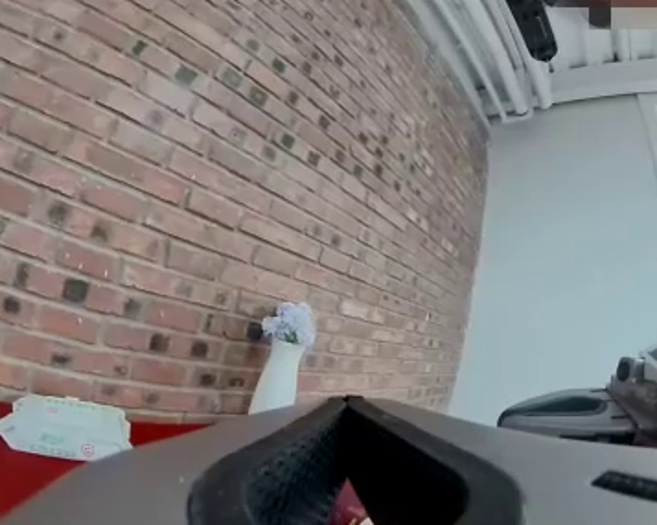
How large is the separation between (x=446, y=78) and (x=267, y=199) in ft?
4.215

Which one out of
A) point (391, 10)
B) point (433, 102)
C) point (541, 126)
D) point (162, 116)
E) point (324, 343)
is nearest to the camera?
point (162, 116)

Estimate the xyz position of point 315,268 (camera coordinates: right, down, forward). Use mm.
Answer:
(-35, 15, 743)

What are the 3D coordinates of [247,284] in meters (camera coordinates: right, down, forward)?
(-0.183, 0.050, 0.615)

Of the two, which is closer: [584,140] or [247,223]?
[247,223]

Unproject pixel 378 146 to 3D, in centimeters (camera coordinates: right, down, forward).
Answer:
(16.7, -39.5, 89.3)

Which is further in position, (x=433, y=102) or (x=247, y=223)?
(x=433, y=102)

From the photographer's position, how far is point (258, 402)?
0.543m

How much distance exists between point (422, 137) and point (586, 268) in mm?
1104

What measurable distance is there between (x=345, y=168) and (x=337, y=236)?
20.5 cm

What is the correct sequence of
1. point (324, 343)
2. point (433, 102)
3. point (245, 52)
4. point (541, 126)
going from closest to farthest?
point (245, 52) < point (324, 343) < point (433, 102) < point (541, 126)

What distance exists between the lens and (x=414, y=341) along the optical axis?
1.112m

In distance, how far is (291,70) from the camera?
650 millimetres

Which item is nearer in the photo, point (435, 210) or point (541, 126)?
point (435, 210)

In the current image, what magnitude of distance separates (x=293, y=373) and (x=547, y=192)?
1709 mm

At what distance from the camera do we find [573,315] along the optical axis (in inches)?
44.31

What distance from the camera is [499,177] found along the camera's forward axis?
1591 mm

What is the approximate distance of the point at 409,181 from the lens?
1025 millimetres

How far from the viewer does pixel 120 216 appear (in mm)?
436

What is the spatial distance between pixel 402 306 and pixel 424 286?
0.584 ft

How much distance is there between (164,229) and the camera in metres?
0.491

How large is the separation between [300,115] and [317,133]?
0.068 m

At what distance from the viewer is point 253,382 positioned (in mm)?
629
